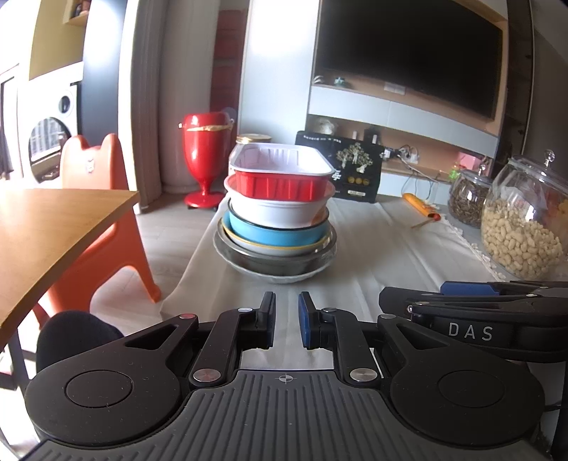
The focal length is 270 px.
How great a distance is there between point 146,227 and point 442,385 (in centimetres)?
144.7

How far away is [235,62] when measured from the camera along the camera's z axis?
162.3cm

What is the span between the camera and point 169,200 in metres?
1.583

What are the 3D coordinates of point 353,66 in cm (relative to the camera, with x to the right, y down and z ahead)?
(48.8, -118.5, 156.9)

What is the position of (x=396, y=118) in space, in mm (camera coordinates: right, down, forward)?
(810, -833, 1676)

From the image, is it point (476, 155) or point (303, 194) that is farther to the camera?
point (476, 155)

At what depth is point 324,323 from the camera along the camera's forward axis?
0.338ft

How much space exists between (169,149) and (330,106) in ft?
3.653

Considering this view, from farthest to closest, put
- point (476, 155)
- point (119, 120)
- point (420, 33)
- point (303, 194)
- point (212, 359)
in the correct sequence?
point (476, 155) → point (420, 33) → point (119, 120) → point (303, 194) → point (212, 359)

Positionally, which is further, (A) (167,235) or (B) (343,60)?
(B) (343,60)

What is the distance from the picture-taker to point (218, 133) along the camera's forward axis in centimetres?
128.2

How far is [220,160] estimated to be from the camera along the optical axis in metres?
1.408

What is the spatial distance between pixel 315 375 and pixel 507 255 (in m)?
0.619

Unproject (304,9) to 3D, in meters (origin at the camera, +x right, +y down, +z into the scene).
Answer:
(0.131, -1.476, 1.278)

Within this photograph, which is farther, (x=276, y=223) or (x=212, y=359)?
(x=276, y=223)

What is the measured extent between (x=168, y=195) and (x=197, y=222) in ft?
1.538

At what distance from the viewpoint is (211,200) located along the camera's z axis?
4.944 feet

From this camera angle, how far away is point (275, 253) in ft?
1.081

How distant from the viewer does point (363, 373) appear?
0.060m

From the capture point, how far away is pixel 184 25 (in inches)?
46.28

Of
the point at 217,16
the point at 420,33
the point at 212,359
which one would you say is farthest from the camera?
the point at 420,33

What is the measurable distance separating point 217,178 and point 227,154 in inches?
6.30
